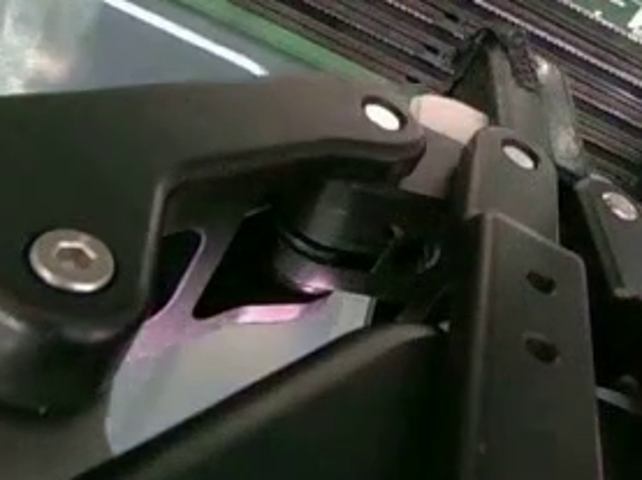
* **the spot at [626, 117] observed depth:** 21 cm
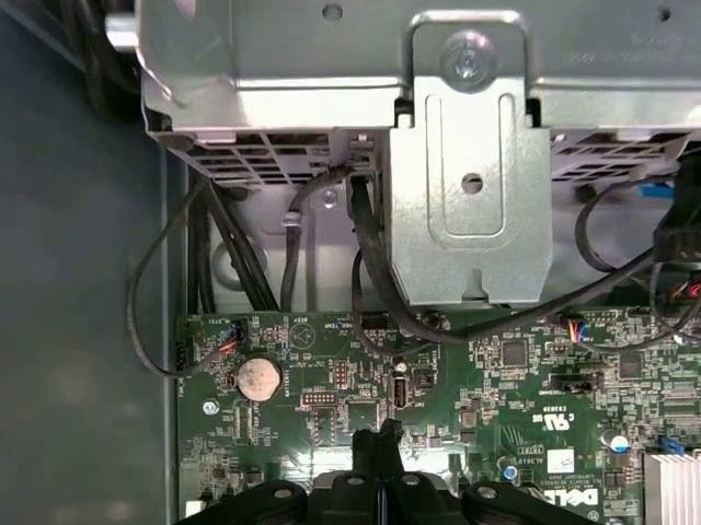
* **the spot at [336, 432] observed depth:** 21 cm
